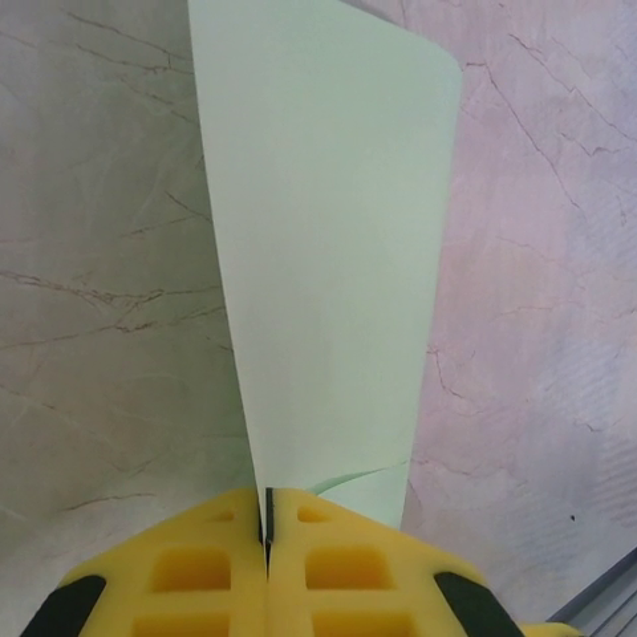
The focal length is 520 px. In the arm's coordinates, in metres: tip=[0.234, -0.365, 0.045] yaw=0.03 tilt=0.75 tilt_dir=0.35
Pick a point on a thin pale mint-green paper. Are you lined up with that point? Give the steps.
Thin pale mint-green paper: pixel (328, 105)
Spot straight below the gripper: (185, 462)
Gap right in the picture ~ 0.038 m
Gap up in the picture ~ 0.076 m
Picture right, in the arm's axes = (cos(yaw), sin(yaw)) = (cos(0.03), sin(0.03)) = (1.000, 0.030)
Picture up, in the arm's axes = (-sin(yaw), cos(yaw)) = (-0.030, 1.000)
Move = gap right * picture right + gap up * picture up = 0.038 * (1.000, 0.030) + 0.076 * (-0.030, 1.000) = (0.036, 0.077) m
Target = tip + move = (0.234, -0.365) + (0.036, 0.077) = (0.270, -0.288) m
Length of the move = sqrt(0.036**2 + 0.077**2) = 0.085 m
Lined up (within 0.02 m)? 0.085 >= 0.02, so no
